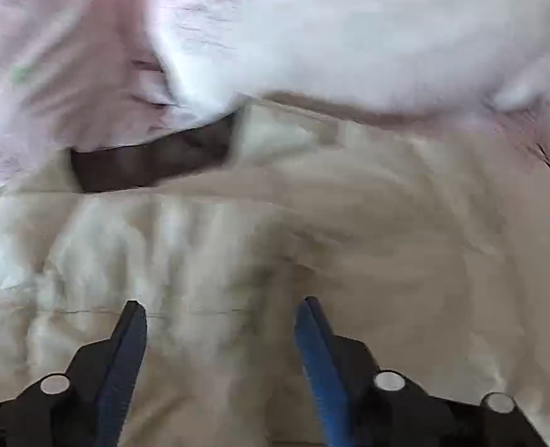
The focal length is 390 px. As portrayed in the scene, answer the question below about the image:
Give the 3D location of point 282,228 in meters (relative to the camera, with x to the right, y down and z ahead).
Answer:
(0.004, 0.003, 0.205)

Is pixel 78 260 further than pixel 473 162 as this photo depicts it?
No

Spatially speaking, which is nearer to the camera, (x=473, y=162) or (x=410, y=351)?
(x=410, y=351)

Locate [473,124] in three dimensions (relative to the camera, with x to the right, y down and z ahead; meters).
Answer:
(0.204, -0.097, 0.348)

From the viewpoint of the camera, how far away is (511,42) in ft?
0.89

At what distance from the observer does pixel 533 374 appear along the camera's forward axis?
0.528 ft

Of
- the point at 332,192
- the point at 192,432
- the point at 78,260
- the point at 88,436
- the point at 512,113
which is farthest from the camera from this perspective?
the point at 512,113

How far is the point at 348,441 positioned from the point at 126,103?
417mm

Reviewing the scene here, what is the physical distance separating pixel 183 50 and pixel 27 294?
27.5 cm

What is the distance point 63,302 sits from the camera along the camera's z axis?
186 millimetres

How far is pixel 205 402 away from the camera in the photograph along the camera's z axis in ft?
0.55

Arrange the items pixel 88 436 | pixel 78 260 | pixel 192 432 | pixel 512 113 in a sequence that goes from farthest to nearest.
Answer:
pixel 512 113 → pixel 78 260 → pixel 192 432 → pixel 88 436

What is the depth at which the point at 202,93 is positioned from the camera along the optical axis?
0.38m

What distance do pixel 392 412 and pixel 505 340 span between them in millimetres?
135

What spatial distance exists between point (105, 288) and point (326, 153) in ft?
0.54

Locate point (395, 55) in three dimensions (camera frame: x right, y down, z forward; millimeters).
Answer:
(109, -142, 303)

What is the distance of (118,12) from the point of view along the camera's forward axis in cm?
35.2

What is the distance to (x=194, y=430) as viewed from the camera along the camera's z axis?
0.533 feet

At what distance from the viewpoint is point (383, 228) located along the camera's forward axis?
0.21 m

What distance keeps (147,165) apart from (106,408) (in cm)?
29.6

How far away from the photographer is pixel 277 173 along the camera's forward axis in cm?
25.7

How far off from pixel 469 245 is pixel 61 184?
345 millimetres

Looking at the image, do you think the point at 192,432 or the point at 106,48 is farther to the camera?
the point at 106,48
